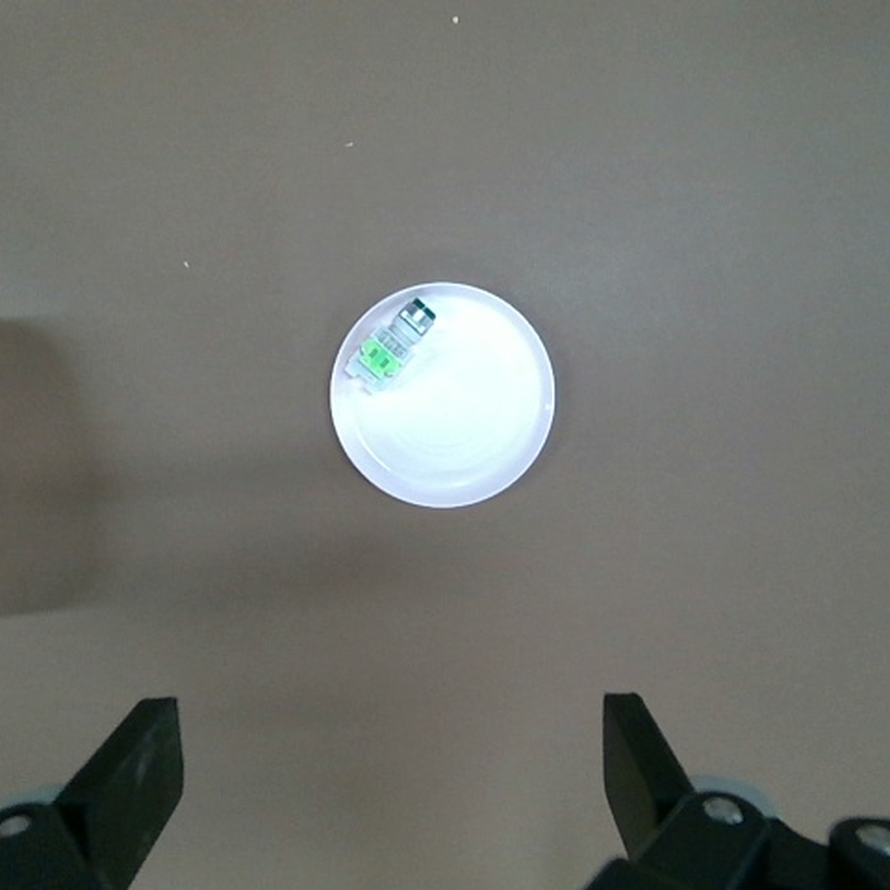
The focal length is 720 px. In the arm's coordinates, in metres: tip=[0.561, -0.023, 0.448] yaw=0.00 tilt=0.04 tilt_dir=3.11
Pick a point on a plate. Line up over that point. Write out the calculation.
Plate: at (455, 434)
Spot straight below the gripper: (443, 457)
Gap right in the picture ≈ 0.010 m
Gap up in the picture ≈ 0.019 m
Picture right, in the arm's axes = (cos(yaw), sin(yaw)) = (cos(0.00), sin(0.00)) = (1.000, 0.000)
Picture up, in the arm's axes = (-sin(yaw), cos(yaw)) = (0.000, 1.000)
Move = gap right × picture right + gap up × picture up = 0.010 × (1.000, 0.000) + 0.019 × (0.000, 1.000) = (0.010, 0.019) m
Target = tip + move = (0.561, -0.023) + (0.010, 0.019) = (0.571, -0.004) m
Length of the move = √(0.010² + 0.019²) = 0.021 m
Already lined up (within 0.02 m)? 0.021 ≥ 0.02, so no
